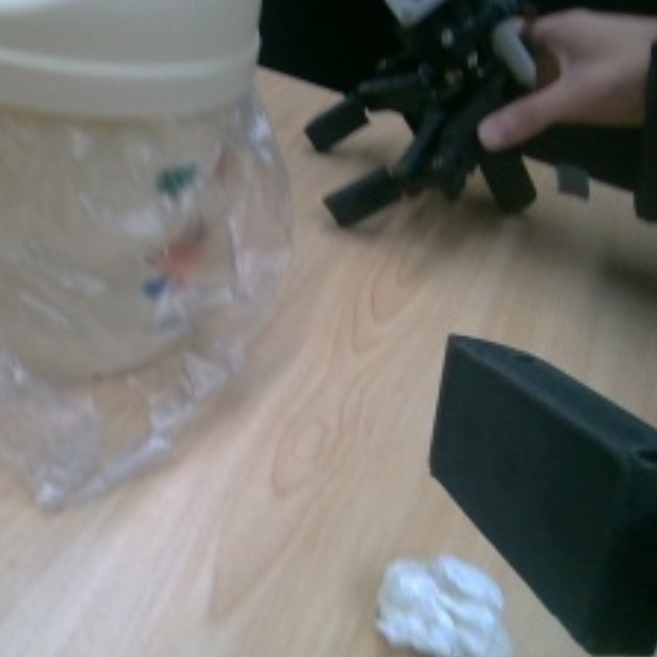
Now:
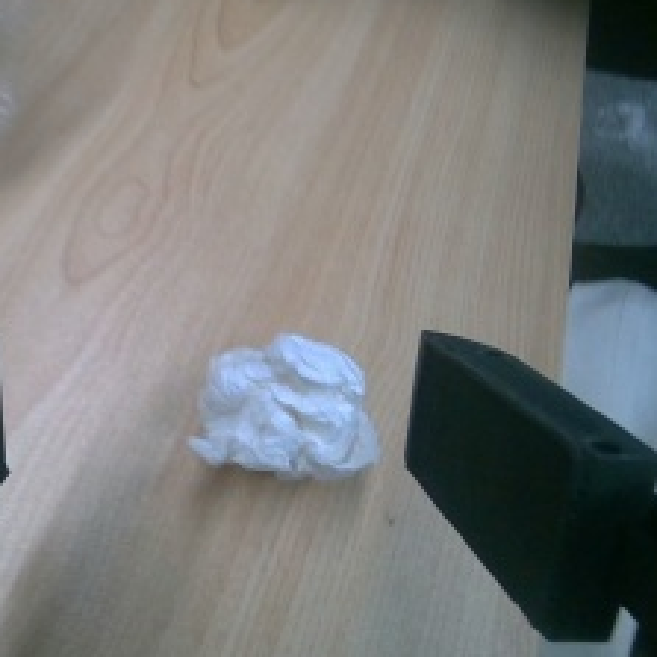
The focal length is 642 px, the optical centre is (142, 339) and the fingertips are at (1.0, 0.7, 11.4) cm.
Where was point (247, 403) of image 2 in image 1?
[418, 603]
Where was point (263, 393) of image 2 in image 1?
[430, 597]
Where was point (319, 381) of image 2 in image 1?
[470, 594]
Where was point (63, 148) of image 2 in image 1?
[266, 391]
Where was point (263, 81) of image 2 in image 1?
[408, 349]
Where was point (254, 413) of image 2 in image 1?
[423, 611]
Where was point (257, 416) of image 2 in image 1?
[425, 613]
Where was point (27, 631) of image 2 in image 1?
out of view
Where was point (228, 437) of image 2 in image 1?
[406, 626]
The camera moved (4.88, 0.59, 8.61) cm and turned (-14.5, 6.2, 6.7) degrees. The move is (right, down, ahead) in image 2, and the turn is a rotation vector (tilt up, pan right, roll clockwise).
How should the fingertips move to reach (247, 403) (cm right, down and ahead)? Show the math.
Same point in image 1: (418, 603)
Lens distortion: small
With the camera's turn undone = (418, 603) rotated by (14.5, -6.2, -6.7) degrees = (342, 395)
Parallax in x = 342 - 247 = 95 px
Pixels from centre = 342 - 142 = 200 px
Depth = (focal length * move right - pixels from centre * move ahead) / parallax = (642 * 4.88 - 200 * 8.61) / 95 = (3132.96 - 1722) / 95 = 1410.96 / 95 = 14.9 cm
Right of the camera = (x - centre x) * depth / focal length = (247 - 142) * 14.9 / 642 = 2.4 cm
Down from the camera = (y - centre y) * depth / focal length = (403 - 339) * 14.9 / 642 = 1.5 cm
From the fingertips = (right, down, depth) - fingertips = (2.4, 1.5, 14.9) - (1.0, 0.7, 11.4) = (1.4, 0.8, 3.5) cm
Is that point where the fingertips would close? no
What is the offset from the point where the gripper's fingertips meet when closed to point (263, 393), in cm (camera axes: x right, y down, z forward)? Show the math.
Same point in image 1: (430, 597)
Lens distortion: small
With the camera's turn undone = (430, 597) rotated by (14.5, -6.2, -6.7) degrees = (352, 389)
Parallax in x = 352 - 263 = 89 px
Pixels from centre = 352 - 142 = 210 px
Depth = (focal length * move right - pixels from centre * move ahead) / parallax = (642 * 4.88 - 210 * 8.61) / 89 = (3132.96 - 1808.1) / 89 = 1324.86 / 89 = 14.9 cm
Right of the camera = (x - centre x) * depth / focal length = (263 - 142) * 14.9 / 642 = 2.8 cm
Down from the camera = (y - centre y) * depth / focal length = (393 - 339) * 14.9 / 642 = 1.3 cm
From the fingertips = (right, down, depth) - fingertips = (2.8, 1.3, 14.9) - (1.0, 0.7, 11.4) = (1.8, 0.6, 3.5) cm
Is that point where the fingertips would close? no
